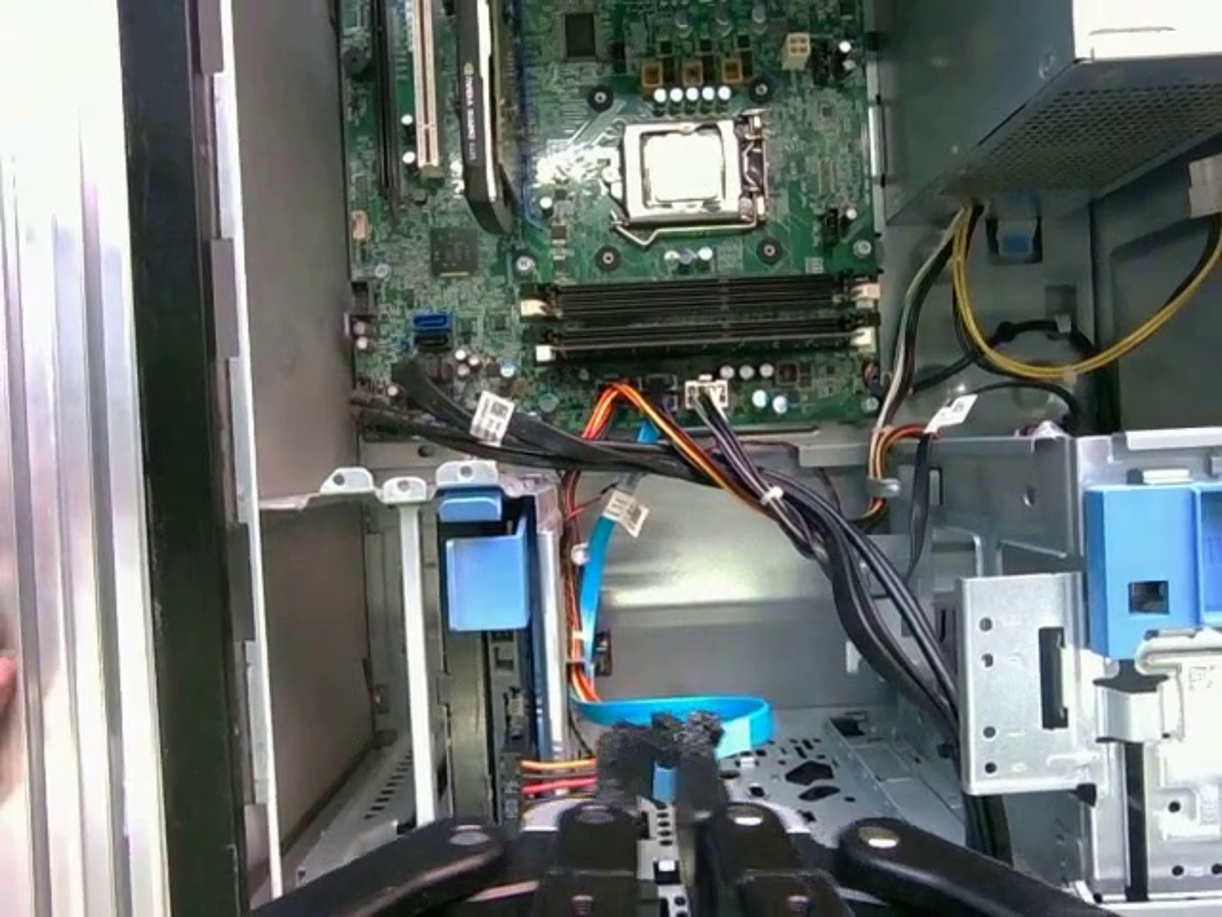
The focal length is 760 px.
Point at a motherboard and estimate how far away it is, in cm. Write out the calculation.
Location: (608, 191)
Opposite edges: (348, 214), (873, 214)
Size in the image = 873 − 348 = 525 px
True size ≈ 24.4 cm
Depth = focal length × true size ÷ size in the image = 760 × 24.4 ÷ 525 = 35.3 cm
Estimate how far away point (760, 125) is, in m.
0.349
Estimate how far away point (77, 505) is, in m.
0.373
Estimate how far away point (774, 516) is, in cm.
30.0
